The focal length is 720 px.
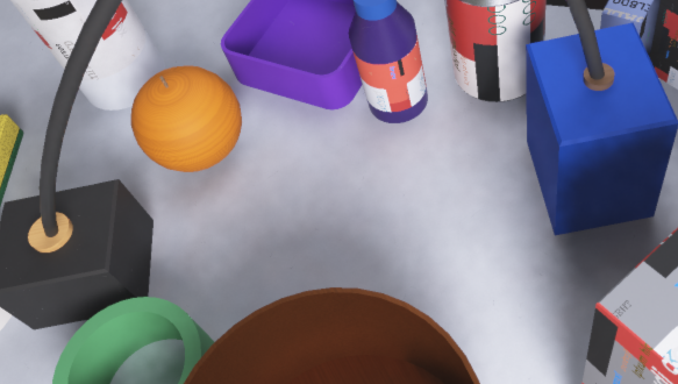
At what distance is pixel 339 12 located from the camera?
66.6 centimetres

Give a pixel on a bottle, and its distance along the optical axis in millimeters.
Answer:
(387, 52), 518 millimeters

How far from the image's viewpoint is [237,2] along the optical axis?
0.708 metres

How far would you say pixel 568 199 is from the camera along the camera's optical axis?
18.07 inches

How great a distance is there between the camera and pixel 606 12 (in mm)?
498

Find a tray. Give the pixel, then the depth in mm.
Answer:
[298,36], 660 mm

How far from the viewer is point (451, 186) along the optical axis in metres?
0.540

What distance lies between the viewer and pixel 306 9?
67.7 cm

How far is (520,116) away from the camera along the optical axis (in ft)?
1.840

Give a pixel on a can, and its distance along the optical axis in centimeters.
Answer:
[494,13], 49.1 centimeters

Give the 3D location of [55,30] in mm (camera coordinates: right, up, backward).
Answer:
(-220, 126, -583)

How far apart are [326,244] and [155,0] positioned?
35.0cm

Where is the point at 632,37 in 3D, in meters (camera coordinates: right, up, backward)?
(0.184, 0.097, -0.441)

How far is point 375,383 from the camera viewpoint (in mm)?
466

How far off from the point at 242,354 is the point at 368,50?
0.231 metres
